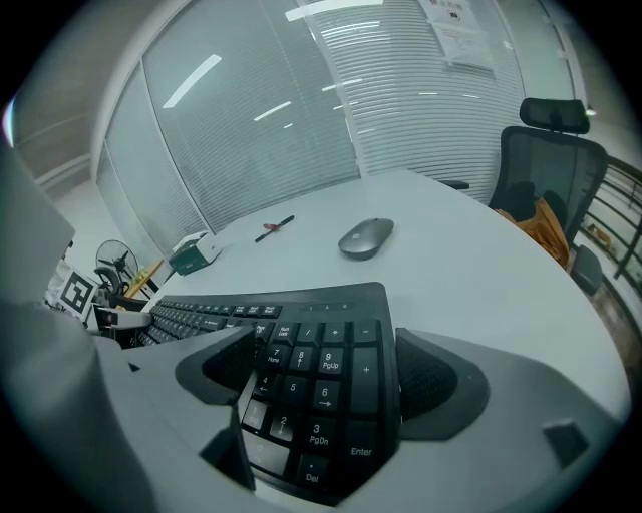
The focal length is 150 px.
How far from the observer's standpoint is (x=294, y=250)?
0.281 meters

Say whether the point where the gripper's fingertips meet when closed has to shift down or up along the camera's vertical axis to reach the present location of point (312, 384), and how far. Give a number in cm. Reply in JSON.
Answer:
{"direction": "down", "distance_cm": 1.7}

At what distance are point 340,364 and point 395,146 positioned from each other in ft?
2.566

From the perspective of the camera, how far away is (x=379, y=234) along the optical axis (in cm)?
19.6

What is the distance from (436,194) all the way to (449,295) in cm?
28.6

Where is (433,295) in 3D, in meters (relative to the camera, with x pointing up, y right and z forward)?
(-0.037, 0.108, 0.123)

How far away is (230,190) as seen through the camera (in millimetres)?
766

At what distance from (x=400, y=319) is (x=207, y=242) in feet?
1.639

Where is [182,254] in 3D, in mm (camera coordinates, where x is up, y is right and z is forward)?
(5, -416, 358)

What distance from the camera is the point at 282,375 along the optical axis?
0.240 feet

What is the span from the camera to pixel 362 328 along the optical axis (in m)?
0.089

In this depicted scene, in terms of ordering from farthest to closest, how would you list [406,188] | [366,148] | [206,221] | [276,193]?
[206,221] → [276,193] → [366,148] → [406,188]

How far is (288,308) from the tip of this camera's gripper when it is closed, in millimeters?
23

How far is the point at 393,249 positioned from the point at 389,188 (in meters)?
0.302

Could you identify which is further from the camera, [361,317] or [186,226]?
[186,226]

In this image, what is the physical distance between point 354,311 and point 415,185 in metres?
0.431

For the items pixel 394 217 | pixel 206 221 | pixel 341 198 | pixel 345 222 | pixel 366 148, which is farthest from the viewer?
pixel 206 221

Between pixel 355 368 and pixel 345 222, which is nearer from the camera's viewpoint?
pixel 355 368

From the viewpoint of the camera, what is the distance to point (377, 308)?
9.9 cm

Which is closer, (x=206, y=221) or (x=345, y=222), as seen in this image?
(x=345, y=222)

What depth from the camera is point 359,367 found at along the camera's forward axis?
0.070 metres

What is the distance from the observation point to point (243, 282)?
25.3 cm

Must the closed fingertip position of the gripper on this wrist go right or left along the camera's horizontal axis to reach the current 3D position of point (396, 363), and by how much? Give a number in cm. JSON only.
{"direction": "right", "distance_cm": 5.0}

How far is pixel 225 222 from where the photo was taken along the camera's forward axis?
2.964ft

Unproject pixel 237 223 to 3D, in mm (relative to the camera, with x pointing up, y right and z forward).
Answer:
(176, -448, 737)

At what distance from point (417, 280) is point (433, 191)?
29.6cm

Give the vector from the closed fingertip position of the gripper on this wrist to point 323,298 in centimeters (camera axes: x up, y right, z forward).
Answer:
(2.2, 0.9, 0.5)
